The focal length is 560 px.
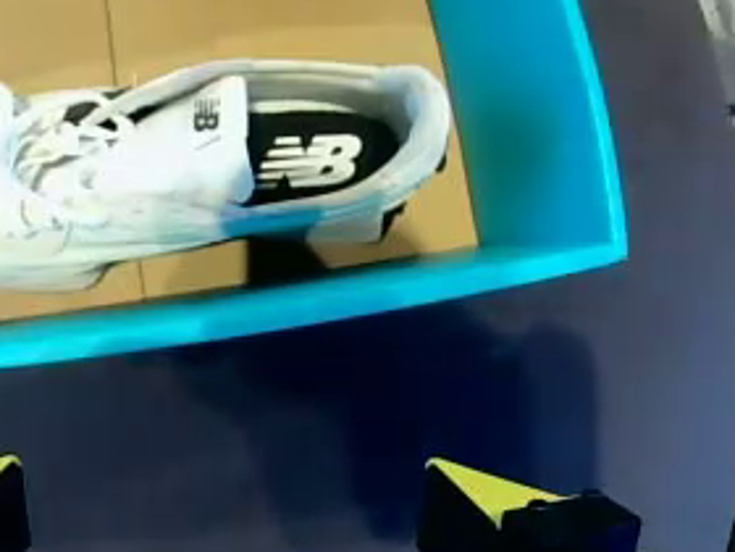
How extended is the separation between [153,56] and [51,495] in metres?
0.29

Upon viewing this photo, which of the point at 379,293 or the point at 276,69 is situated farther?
the point at 276,69

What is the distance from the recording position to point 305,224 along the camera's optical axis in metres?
0.23

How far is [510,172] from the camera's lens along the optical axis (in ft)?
1.01

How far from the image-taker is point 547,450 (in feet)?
1.24

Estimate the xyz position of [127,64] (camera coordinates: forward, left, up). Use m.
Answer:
(0.295, 0.140, 0.130)

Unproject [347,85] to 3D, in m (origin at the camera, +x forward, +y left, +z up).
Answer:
(0.247, 0.006, 0.088)

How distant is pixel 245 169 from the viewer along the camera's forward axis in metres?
0.20

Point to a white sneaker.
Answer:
(137, 172)

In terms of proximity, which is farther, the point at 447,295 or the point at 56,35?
the point at 56,35

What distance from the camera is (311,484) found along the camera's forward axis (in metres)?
0.33

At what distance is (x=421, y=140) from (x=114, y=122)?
0.13 meters

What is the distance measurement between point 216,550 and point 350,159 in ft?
0.84

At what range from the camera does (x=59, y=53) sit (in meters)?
0.28

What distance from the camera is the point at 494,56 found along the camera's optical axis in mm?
294

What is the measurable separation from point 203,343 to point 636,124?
0.36 metres

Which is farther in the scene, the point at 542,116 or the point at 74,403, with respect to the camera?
the point at 74,403

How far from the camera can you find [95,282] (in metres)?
0.27
